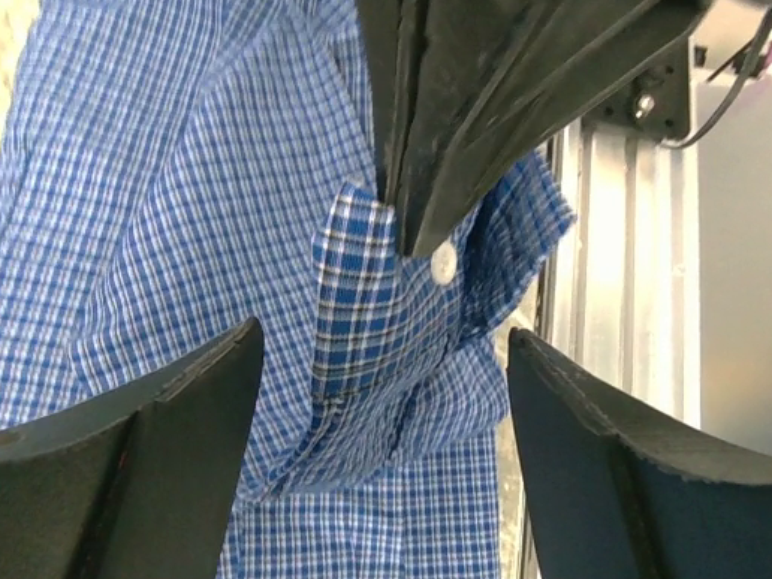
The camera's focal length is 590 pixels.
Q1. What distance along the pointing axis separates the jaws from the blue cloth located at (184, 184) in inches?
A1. 5.1 inches

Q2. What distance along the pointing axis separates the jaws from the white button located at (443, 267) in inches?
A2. 0.7 inches

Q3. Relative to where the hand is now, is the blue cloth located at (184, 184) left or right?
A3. Left

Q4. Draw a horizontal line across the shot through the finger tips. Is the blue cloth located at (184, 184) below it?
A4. No

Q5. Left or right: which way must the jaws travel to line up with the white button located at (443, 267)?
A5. Right

